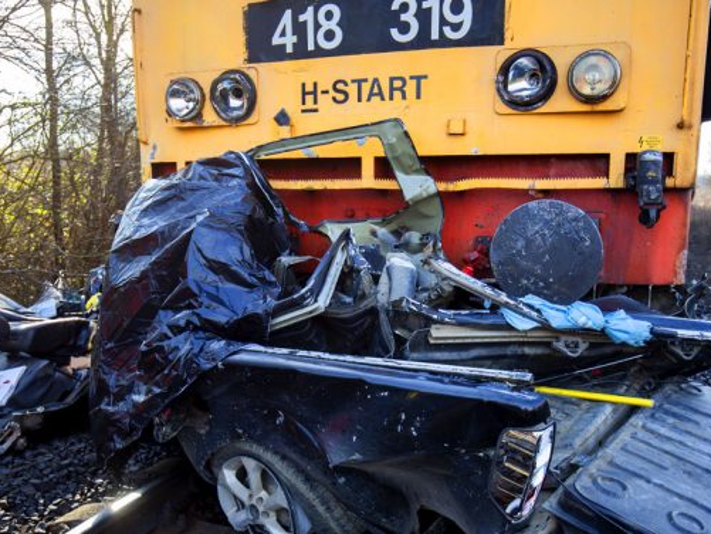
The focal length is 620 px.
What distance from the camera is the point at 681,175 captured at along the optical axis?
10.5ft

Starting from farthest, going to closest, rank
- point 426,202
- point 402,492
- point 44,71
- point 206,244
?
point 44,71, point 426,202, point 206,244, point 402,492

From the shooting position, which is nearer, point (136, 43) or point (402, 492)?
point (402, 492)

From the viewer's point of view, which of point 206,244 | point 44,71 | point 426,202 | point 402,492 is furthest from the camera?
point 44,71

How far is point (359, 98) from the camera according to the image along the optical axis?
12.0 ft

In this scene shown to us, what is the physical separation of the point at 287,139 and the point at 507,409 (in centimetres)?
228

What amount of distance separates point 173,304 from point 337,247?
2.50 feet

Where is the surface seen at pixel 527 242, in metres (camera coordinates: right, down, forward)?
(0.86, -0.12, 3.16)

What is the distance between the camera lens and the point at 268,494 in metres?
2.55

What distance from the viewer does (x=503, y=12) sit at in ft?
11.0

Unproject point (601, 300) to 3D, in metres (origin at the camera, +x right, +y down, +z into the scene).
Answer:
(1.22, 0.17, 3.15)

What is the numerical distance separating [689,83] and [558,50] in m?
0.65

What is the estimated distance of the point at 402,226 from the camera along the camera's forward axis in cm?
359

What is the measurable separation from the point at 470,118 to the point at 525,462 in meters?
2.15

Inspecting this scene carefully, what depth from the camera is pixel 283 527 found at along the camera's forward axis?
2.53m

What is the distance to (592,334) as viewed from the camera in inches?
109

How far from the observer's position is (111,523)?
8.59ft

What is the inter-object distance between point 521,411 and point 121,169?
863cm

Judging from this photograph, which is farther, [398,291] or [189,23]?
[189,23]

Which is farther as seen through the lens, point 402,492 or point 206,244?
point 206,244

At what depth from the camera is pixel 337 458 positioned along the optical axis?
7.28 feet

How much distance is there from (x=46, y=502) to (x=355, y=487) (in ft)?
5.64

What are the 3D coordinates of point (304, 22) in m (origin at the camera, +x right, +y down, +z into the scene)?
(-0.30, -1.44, 3.66)
